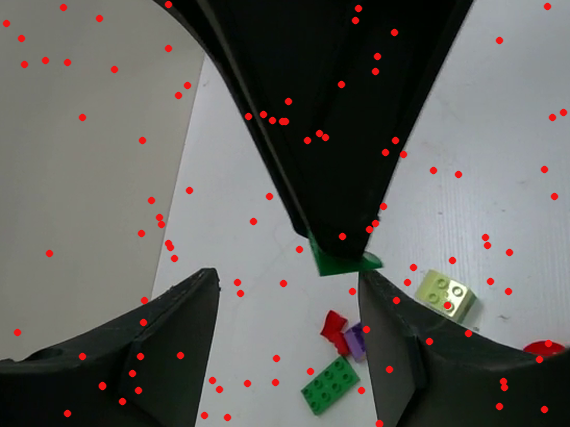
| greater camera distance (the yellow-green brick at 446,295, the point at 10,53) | the point at 10,53 |
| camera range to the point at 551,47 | 442 millimeters |
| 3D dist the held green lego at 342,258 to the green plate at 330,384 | 357 millimeters |
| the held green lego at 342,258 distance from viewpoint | 116 millimeters |
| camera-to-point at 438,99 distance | 500 millimeters |
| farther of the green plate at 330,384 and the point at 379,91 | the green plate at 330,384 |
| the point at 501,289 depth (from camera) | 378 millimeters |
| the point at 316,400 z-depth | 430 millimeters |
